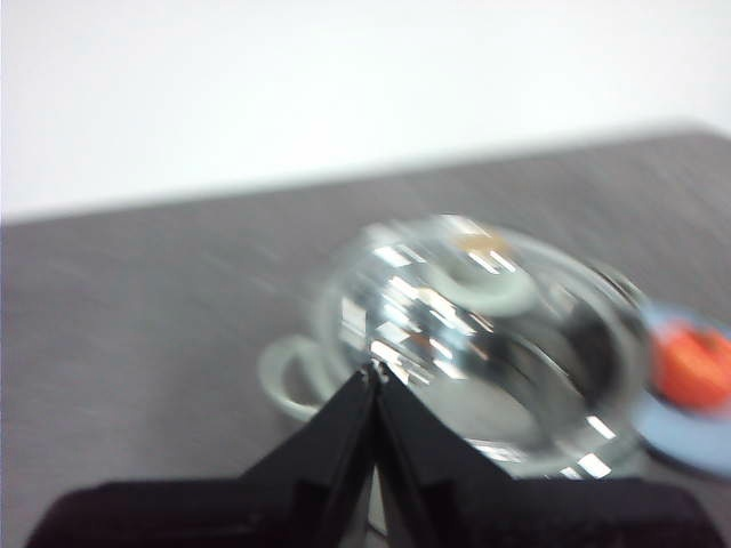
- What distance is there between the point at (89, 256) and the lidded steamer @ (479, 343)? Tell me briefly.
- About 49.6 cm apart.
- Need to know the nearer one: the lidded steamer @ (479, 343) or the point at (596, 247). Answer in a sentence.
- It's the lidded steamer @ (479, 343).
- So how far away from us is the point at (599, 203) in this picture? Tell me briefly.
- Estimated at 75.5 cm.
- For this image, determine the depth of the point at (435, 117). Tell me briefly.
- 88.9 cm or so.
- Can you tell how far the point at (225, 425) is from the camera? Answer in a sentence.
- The camera is 44.9 cm from the point at (225, 425).
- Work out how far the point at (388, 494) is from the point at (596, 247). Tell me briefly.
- Best guess: 63.5 cm.
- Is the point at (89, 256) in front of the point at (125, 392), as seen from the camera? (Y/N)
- N
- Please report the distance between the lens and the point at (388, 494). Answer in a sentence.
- Its depth is about 10.3 cm.
